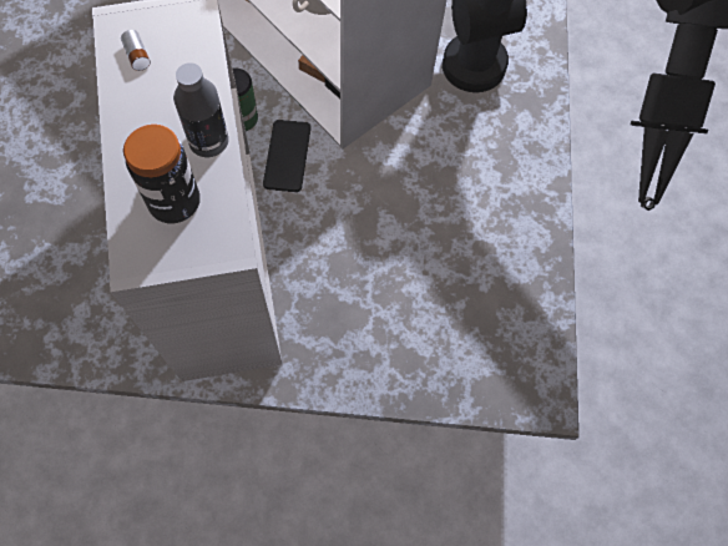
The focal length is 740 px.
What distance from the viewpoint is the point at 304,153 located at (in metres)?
1.430

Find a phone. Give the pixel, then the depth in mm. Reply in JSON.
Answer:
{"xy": [287, 156], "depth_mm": 1427}

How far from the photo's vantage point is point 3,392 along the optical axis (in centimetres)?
189.0

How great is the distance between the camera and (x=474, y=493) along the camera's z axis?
6.027ft

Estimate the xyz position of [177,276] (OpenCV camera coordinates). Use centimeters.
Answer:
(-22.2, 0.4, 87.1)

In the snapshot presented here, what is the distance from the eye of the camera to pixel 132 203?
90.6cm

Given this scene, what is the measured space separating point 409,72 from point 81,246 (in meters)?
0.694

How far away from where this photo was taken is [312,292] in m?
1.330

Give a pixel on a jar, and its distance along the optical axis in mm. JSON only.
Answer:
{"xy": [161, 173], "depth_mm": 791}

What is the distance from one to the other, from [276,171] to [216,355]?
41.8 centimetres

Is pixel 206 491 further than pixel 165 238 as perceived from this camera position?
Yes

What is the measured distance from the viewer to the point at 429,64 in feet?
4.682

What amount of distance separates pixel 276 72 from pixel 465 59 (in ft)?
1.246

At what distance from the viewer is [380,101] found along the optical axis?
1402 millimetres

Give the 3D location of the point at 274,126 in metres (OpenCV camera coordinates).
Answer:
(-0.176, -0.289, 1.452)

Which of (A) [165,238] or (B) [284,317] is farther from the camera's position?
(B) [284,317]

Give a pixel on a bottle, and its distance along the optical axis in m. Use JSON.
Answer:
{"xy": [200, 111], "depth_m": 0.846}

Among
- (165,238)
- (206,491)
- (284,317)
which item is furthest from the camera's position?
(206,491)

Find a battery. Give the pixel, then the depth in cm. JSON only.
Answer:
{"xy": [135, 50], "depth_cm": 96.4}

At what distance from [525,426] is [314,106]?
0.728 metres

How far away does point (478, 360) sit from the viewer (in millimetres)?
1291
